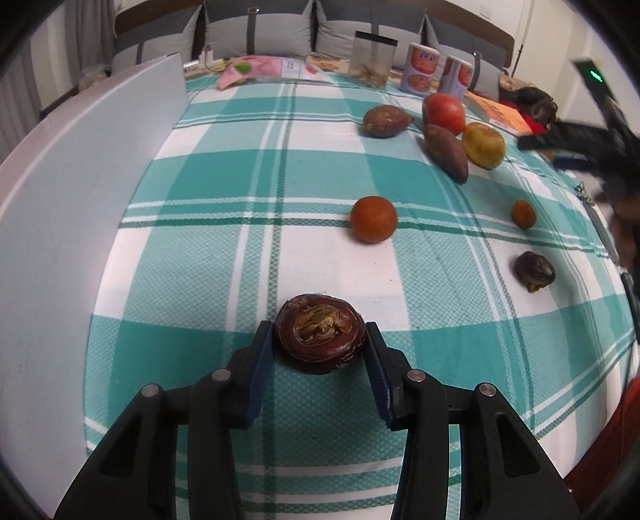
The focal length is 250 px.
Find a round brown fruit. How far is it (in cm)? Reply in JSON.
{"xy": [374, 217], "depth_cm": 14.9}
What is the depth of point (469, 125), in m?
0.241
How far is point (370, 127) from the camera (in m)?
0.236
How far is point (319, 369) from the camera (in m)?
0.101
